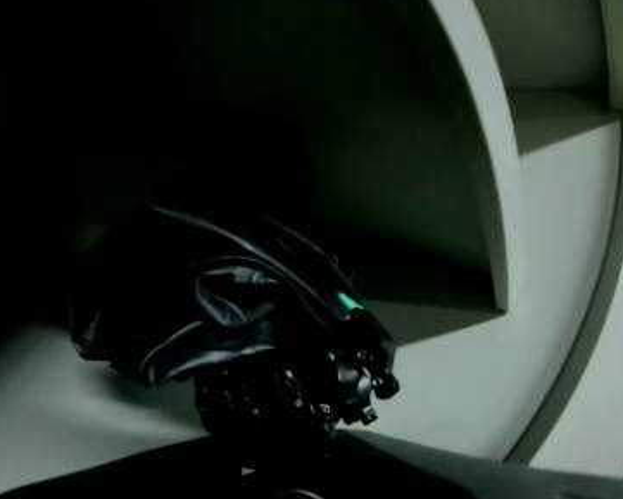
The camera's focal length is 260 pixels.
The camera sees point [413, 356] at a depth of 0.169 m.
From the camera's viewpoint, the farther of point [451, 334] and point [461, 425] is point [451, 334].
Weighing point [470, 370] against point [501, 208] for camera distance, the nearer is point [501, 208].
The distance between the lens and point [71, 361] is 0.130 m.
Looking through the camera, point [516, 308] is about 0.144 m away.
